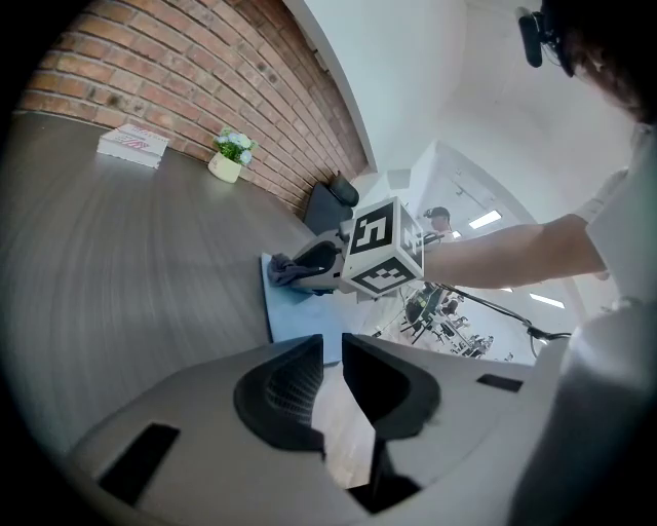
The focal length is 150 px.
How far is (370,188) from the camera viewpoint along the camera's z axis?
4.226 ft

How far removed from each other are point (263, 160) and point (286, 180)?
206 millimetres

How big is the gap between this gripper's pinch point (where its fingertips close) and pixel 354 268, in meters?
0.062

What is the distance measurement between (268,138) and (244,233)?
58.6cm

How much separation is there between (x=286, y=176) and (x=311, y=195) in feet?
0.652

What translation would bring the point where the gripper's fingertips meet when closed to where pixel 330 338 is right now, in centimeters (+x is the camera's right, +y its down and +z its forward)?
(-0.9, 7.0, 11.9)

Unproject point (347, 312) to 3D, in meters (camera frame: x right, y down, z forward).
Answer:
(0.038, 0.118, 0.336)

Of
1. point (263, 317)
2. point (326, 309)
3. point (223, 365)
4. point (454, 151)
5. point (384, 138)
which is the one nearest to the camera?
point (223, 365)

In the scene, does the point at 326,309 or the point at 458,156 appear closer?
the point at 326,309

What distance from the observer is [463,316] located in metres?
3.151

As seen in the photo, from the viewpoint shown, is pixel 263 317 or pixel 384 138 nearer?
pixel 263 317

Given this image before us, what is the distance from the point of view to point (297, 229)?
0.603 m

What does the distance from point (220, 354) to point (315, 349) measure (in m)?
0.102

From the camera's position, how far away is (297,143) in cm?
70.7

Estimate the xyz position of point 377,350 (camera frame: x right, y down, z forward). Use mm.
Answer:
(25, 48, 74)

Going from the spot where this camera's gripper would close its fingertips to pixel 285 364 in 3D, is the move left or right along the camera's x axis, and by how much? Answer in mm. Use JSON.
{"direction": "left", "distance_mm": 29}

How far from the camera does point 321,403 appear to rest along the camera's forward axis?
139mm

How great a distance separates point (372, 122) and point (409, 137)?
0.611 m

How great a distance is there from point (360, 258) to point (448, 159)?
6.263ft

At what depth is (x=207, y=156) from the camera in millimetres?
454

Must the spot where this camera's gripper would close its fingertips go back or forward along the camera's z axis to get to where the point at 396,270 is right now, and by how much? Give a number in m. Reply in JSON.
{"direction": "forward", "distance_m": 0.031}

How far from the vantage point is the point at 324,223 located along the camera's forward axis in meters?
1.139

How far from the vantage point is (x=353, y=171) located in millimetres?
1236

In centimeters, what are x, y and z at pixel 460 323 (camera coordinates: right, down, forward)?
(336.3, 163.2, 317.0)

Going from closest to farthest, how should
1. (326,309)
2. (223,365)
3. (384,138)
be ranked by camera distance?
(223,365) → (326,309) → (384,138)

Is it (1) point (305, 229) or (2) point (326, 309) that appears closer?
(2) point (326, 309)

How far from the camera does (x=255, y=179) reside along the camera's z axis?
696 millimetres
